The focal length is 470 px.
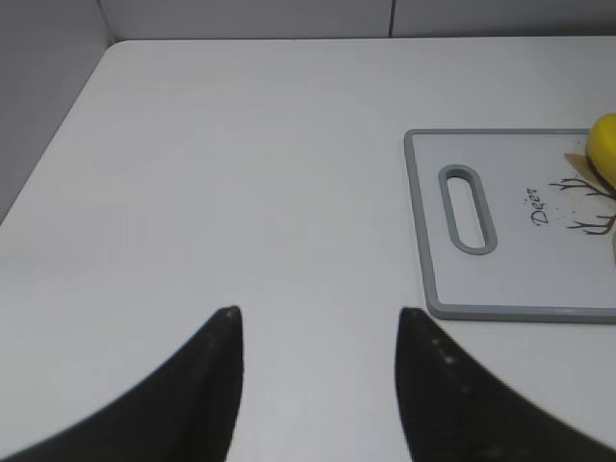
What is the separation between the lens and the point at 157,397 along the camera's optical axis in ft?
0.253

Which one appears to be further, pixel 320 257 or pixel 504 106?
pixel 504 106

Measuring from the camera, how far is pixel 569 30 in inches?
25.85

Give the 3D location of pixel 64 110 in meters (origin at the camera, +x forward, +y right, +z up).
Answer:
(0.564, -0.292, 0.126)

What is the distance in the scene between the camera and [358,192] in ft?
1.544

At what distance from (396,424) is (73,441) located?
29.8 cm

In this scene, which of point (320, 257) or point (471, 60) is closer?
point (320, 257)

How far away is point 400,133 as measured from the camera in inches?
20.76

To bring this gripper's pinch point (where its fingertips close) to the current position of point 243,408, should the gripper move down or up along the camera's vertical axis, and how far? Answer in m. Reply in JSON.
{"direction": "down", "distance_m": 0.103}

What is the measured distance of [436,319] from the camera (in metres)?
0.379

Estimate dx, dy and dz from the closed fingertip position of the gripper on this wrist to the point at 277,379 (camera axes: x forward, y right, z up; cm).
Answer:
(22.8, -2.7, -8.8)

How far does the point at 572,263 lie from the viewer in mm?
400

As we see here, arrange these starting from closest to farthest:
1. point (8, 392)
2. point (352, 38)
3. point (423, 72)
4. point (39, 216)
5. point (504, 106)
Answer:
point (8, 392) → point (39, 216) → point (504, 106) → point (423, 72) → point (352, 38)

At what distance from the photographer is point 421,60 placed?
623 mm

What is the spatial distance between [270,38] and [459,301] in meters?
0.469

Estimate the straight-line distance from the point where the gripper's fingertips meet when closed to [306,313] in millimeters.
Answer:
267

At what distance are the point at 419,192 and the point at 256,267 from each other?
172 millimetres

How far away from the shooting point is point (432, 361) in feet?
0.299

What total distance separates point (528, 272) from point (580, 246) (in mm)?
58

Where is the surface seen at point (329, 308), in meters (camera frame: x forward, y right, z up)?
(0.386, 0.015, -0.075)

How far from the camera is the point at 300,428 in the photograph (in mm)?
325

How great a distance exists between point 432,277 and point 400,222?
6.8cm

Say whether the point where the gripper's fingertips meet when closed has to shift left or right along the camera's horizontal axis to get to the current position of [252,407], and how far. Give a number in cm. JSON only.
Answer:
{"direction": "left", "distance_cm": 4.4}

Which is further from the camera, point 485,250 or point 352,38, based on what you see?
point 352,38

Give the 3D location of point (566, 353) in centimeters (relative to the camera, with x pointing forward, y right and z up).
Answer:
(35.7, 19.1, -10.3)

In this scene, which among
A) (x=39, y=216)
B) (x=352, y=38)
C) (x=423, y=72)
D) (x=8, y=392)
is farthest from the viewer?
(x=352, y=38)

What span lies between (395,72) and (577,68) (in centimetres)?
22.6
